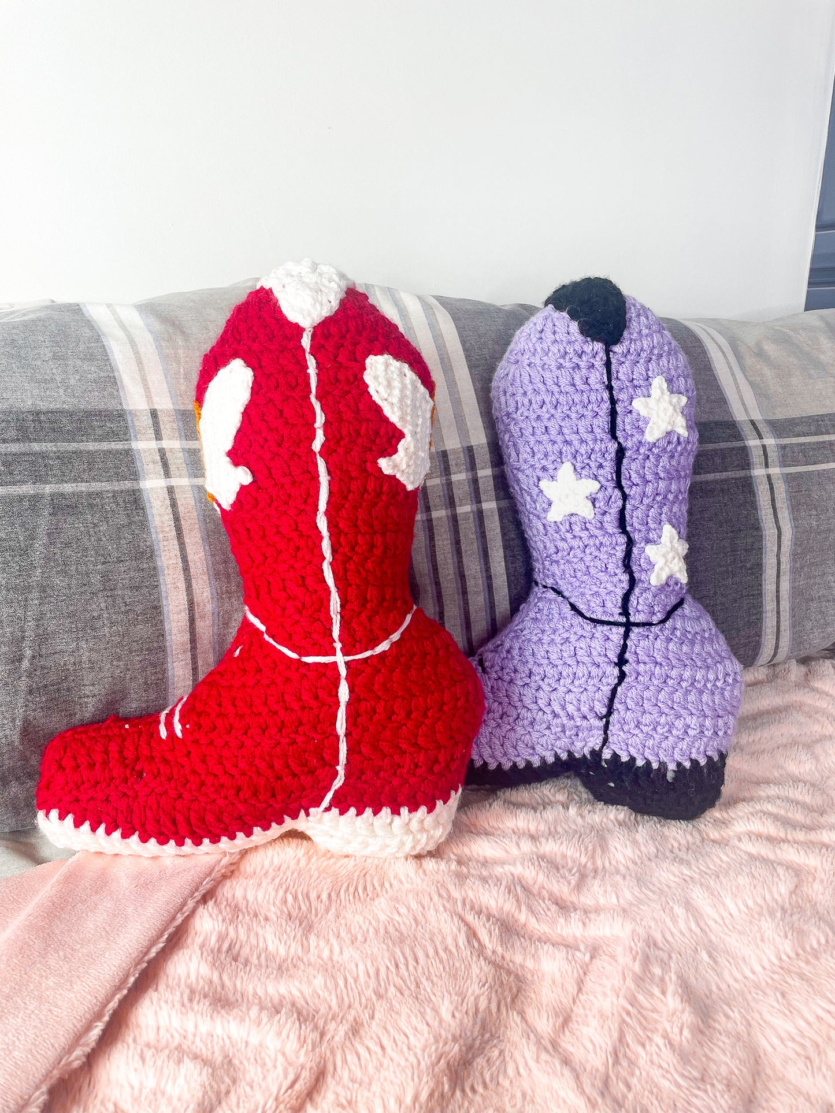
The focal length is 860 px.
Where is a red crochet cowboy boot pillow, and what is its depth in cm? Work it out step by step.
Pixel: (308, 620)
Endpoints: (255, 842), (357, 290)
Size in pixels = sqrt((357 - 255)**2 + (842 - 290)**2) = 561 px
True size ~ 36.3 cm
Distance = focal length * true size / size in pixels = 860 * 36.3 / 561 = 55.6 cm
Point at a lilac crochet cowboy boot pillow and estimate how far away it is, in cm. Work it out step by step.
Pixel: (606, 568)
Endpoints: (588, 278), (623, 804)
Size in pixels = sqrt((623 - 588)**2 + (804 - 278)**2) = 527 px
True size ~ 38.7 cm
Distance = focal length * true size / size in pixels = 860 * 38.7 / 527 = 63.2 cm
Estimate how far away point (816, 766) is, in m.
0.695
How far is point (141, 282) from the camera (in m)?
0.856
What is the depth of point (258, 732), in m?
0.555
